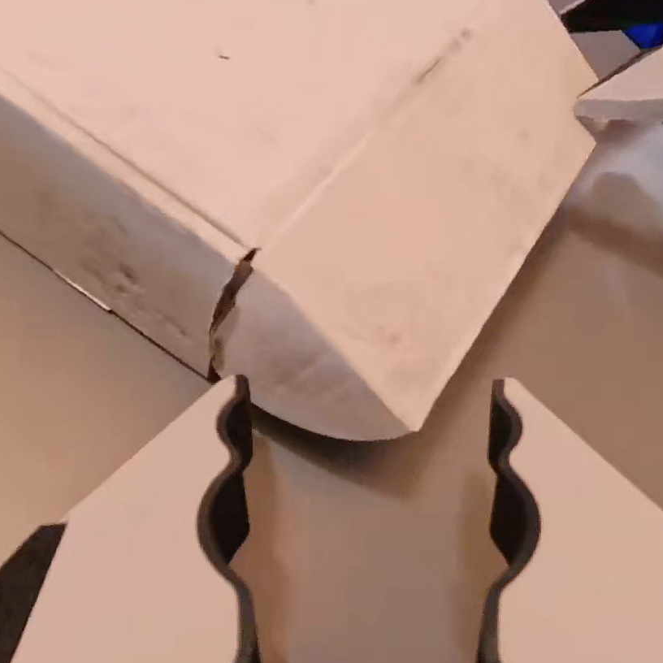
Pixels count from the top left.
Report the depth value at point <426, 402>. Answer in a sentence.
Looking through the camera, point <426, 402> is about 14.9 cm away.
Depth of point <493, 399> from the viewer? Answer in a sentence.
Along the camera's viewing axis, point <493, 399> is 12.6 cm out.
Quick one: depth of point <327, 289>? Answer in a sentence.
Point <327, 289> lies at roughly 14.5 cm from the camera.
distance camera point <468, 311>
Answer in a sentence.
In camera coordinates, point <468, 311> has a depth of 16.3 cm.
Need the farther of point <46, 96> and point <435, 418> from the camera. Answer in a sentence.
Of point <46, 96> and point <435, 418>, the more remote from the camera is point <435, 418>.
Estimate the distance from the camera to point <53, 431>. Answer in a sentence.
Point <53, 431> appears at a camera distance of 16.3 cm.
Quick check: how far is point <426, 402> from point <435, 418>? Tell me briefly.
Straight-line distance, point <426, 402> to point <435, 418>: 4.9 cm.
